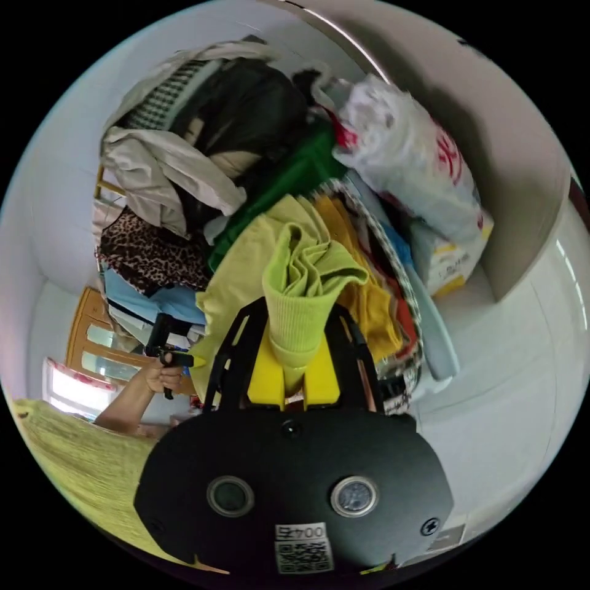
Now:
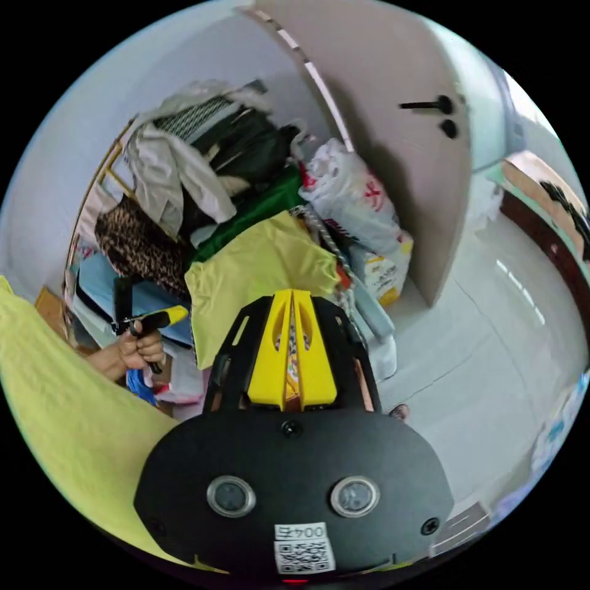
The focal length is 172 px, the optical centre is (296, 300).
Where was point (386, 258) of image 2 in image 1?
[460, 246]
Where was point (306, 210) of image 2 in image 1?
[344, 186]
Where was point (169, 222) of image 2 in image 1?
[172, 223]
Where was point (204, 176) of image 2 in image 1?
[192, 162]
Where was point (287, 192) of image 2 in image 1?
[314, 158]
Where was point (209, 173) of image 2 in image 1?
[198, 157]
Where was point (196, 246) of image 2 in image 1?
[211, 242]
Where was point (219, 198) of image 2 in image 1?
[217, 187]
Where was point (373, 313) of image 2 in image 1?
[438, 350]
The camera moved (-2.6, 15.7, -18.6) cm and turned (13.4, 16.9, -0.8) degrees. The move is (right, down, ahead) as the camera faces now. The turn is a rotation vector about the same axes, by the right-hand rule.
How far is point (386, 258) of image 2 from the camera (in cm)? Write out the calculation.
Same point in image 1: (460, 246)
Lens distortion: too large to triangulate
Depth ~ 78.0 cm
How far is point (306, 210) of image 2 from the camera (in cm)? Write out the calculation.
Same point in image 1: (344, 186)
Lens distortion: too large to triangulate
Depth ~ 54.1 cm
